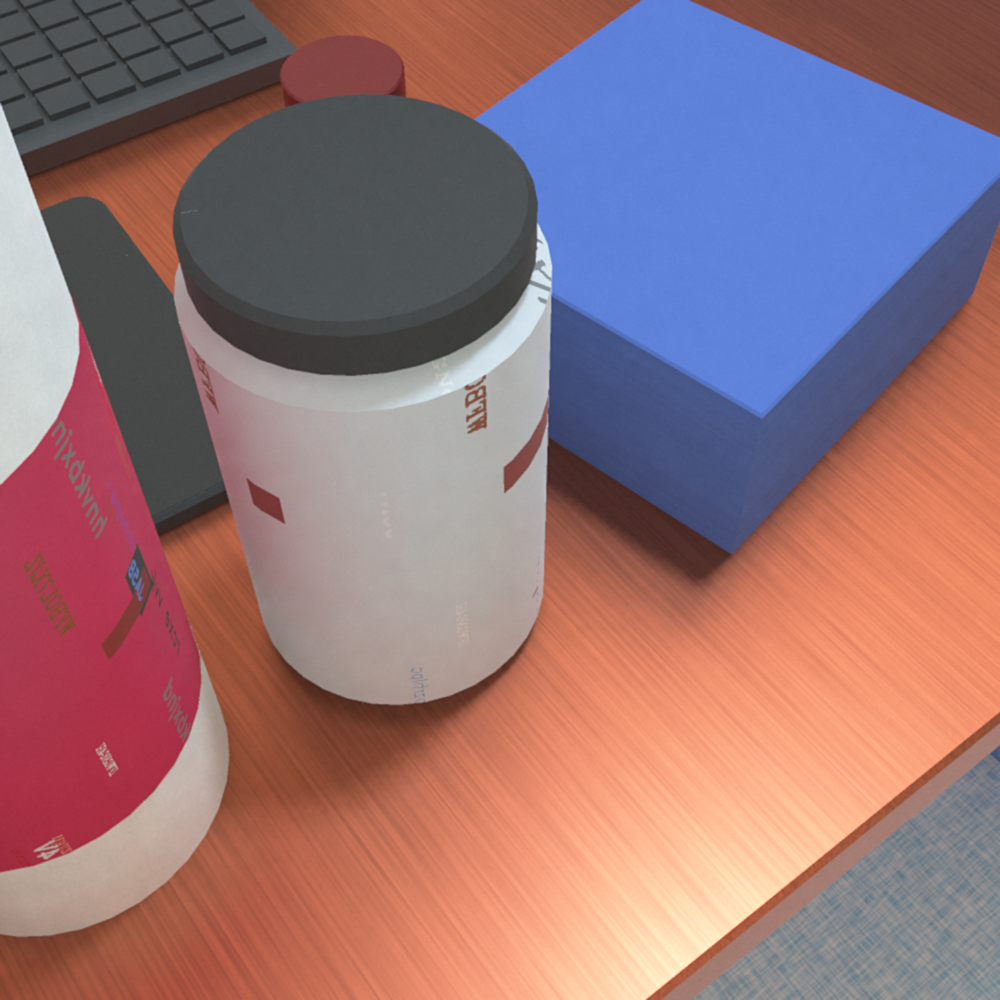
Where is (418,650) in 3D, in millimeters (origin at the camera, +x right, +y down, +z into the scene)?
(-21, 38, 339)

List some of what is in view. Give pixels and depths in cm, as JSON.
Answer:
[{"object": "box", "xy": [736, 252], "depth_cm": 38.6}]

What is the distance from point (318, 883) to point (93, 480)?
0.139 meters

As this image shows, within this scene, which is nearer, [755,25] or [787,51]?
[787,51]

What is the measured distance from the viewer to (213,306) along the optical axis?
0.862 ft

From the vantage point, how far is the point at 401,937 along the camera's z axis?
327 mm

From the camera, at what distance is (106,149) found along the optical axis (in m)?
0.519

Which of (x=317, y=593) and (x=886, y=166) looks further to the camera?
(x=886, y=166)

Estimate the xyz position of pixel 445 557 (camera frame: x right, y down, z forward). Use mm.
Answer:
(-13, 14, 312)

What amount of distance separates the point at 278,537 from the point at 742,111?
219 mm

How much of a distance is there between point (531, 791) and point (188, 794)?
8.8 centimetres

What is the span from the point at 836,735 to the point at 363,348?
18.2 centimetres

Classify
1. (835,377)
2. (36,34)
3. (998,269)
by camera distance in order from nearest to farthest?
(835,377), (998,269), (36,34)

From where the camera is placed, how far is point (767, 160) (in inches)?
16.19

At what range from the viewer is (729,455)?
367 mm

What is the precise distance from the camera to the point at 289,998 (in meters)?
0.319

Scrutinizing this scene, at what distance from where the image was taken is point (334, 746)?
35.9cm

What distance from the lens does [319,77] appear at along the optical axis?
1.446 ft
